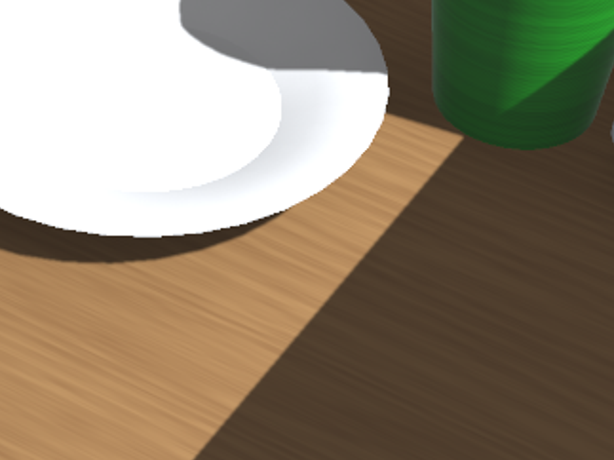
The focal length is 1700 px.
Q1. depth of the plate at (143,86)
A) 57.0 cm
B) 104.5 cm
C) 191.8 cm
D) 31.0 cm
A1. A) 57.0 cm

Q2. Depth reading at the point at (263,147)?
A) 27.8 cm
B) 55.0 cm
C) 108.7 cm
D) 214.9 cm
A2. B) 55.0 cm

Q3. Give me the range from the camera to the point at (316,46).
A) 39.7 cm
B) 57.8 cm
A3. B) 57.8 cm

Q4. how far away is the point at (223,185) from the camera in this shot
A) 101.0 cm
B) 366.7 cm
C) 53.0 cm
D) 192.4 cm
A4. C) 53.0 cm

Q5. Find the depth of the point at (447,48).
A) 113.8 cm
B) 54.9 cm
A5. B) 54.9 cm

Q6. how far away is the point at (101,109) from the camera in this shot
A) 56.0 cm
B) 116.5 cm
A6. A) 56.0 cm

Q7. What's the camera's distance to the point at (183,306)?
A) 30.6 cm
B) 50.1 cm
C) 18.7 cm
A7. B) 50.1 cm

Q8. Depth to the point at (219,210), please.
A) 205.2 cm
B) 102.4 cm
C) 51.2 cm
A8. C) 51.2 cm

